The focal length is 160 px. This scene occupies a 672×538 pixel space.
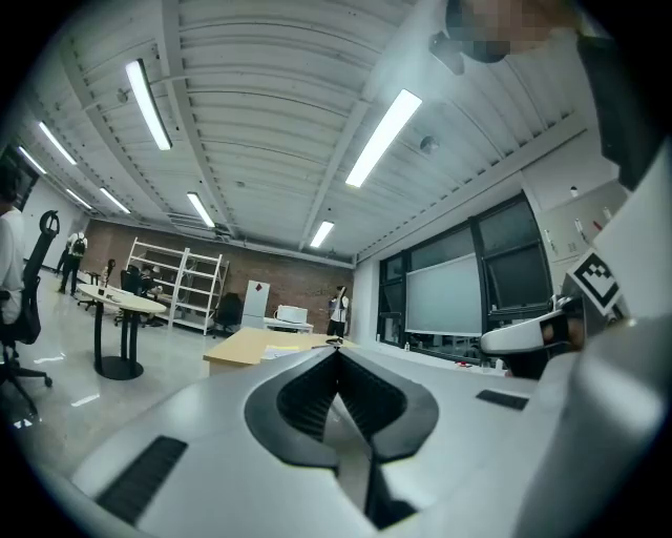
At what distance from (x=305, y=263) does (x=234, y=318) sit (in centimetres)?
257.2

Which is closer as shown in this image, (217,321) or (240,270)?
(217,321)

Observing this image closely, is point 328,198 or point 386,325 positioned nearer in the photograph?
point 328,198

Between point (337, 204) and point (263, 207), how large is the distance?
1.58m

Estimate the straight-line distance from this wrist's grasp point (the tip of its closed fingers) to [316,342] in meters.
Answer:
1.32

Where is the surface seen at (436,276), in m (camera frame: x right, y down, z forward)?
(1.878, 0.141, 2.627)

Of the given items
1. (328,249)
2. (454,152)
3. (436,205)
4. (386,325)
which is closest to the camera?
(454,152)

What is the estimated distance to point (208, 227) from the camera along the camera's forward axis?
11.516 ft

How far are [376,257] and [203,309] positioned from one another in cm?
471.3

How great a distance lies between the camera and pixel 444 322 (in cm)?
227.3

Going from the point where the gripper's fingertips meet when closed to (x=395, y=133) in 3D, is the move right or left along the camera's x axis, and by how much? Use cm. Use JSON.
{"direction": "right", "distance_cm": 53.7}

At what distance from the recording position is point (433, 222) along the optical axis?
2.42 m

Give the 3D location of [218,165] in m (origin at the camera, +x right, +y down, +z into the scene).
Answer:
(-1.830, -1.646, 1.901)

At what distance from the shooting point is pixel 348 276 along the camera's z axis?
5.27m

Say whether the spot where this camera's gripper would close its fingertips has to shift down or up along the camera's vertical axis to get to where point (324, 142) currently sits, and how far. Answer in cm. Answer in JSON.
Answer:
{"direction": "up", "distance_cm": 157.8}

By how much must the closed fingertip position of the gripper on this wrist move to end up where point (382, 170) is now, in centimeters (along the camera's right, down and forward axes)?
(64.9, -140.3, 179.8)

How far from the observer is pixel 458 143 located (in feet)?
4.07

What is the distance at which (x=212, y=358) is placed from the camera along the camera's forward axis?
1.697 feet

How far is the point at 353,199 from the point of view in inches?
101.08

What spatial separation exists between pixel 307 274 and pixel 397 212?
3152 mm

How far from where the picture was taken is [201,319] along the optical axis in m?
3.40

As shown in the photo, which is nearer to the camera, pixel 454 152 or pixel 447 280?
pixel 454 152

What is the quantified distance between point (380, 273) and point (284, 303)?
2886 mm

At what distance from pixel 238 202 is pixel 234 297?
248.2 cm

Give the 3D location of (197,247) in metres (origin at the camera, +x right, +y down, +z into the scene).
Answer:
(-4.110, -0.658, 3.864)

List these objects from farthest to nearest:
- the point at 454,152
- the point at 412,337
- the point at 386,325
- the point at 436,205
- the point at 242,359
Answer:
the point at 386,325 → the point at 412,337 → the point at 436,205 → the point at 454,152 → the point at 242,359

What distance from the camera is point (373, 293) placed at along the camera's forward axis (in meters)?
4.09
